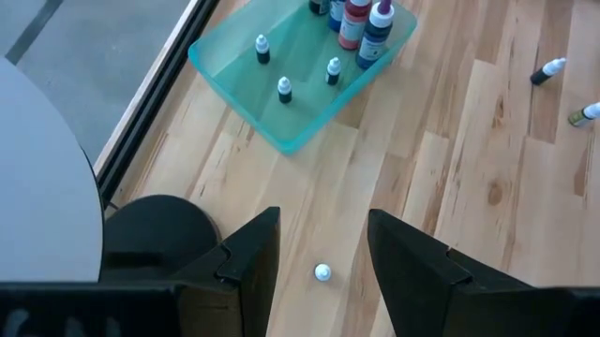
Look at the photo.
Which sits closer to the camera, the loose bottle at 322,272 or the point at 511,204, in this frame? the loose bottle at 322,272
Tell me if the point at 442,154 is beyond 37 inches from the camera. no
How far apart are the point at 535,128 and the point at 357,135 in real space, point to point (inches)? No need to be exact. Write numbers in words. ten inches
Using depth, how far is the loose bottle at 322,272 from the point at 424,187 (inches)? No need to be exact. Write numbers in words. seven inches
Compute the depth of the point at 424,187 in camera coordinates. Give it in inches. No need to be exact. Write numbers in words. sixteen inches
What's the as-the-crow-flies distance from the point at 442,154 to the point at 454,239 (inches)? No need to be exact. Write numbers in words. four inches
